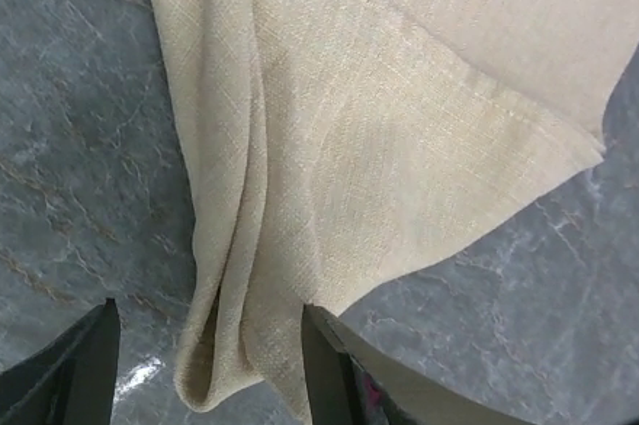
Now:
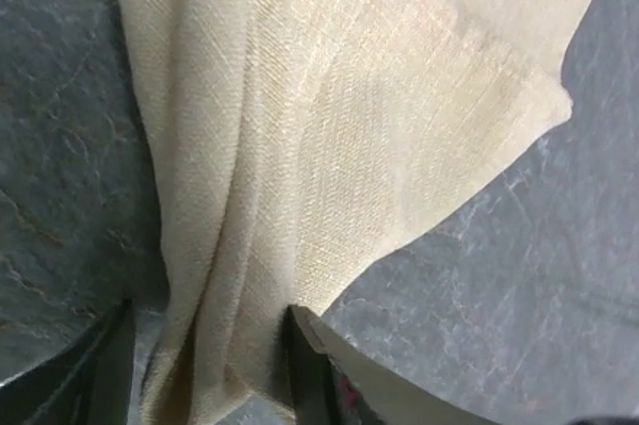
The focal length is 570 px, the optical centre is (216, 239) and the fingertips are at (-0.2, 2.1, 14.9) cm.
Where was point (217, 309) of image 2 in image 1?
[229, 291]
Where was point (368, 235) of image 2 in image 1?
[375, 251]
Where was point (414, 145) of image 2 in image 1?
[431, 180]
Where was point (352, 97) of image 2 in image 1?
[365, 137]
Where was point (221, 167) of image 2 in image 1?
[232, 183]
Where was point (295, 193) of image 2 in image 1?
[307, 212]
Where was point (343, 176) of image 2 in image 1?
[353, 200]
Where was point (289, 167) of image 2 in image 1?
[303, 191]
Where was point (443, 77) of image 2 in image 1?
[457, 122]
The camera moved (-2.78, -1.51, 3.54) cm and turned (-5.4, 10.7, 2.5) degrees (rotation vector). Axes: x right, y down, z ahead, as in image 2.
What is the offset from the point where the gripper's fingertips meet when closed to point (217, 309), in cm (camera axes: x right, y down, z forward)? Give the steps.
Same point in image 1: (229, 291)
Lens distortion: small
With the camera's turn undone = (229, 291) rotated by (5.4, -10.7, -2.5) degrees = (123, 239)
Disparity in x = 123 - 217 = -94 px
Pixels from centre = 123 - 216 = -93 px
Depth = (focal length × move right - pixels from centre × move ahead) / disparity = (570 × (-2.78) - (-93) × 3.54) / (-94) = (-1584.6 - (-329.22)) / (-94) = -1255.38 / (-94) = 13.4 cm
Right of the camera = (x - centre x) × depth / focal length = (217 - 216) × 13.4 / 570 = 0.0 cm
Down from the camera = (y - centre y) × depth / focal length = (309 - 239) × 13.4 / 570 = 1.6 cm
Offset = (right, down, depth) - fingertips = (0.0, 1.6, 13.4) - (-0.2, 2.1, 14.9) = (0.2, -0.5, -1.5) cm
Between the fingers? maybe
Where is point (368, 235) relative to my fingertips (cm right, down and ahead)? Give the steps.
Same point in image 1: (375, 251)
Lens distortion: small
With the camera's turn undone = (375, 251) rotated by (5.4, -10.7, -2.5) degrees = (264, 193)
Disparity in x = 264 - 368 = -104 px
Pixels from centre = 264 - 216 = 48 px
Depth = (focal length × move right - pixels from centre × move ahead) / disparity = (570 × (-2.78) - 48 × 3.54) / (-104) = (-1584.6 - 169.92) / (-104) = -1754.52 / (-104) = 16.9 cm
Right of the camera = (x - centre x) × depth / focal length = (368 - 216) × 16.9 / 570 = 4.5 cm
Down from the camera = (y - centre y) × depth / focal length = (235 - 239) × 16.9 / 570 = -0.1 cm
Offset = (right, down, depth) - fingertips = (4.5, -0.1, 16.9) - (-0.2, 2.1, 14.9) = (4.7, -2.2, 2.0) cm
Between the fingers? no
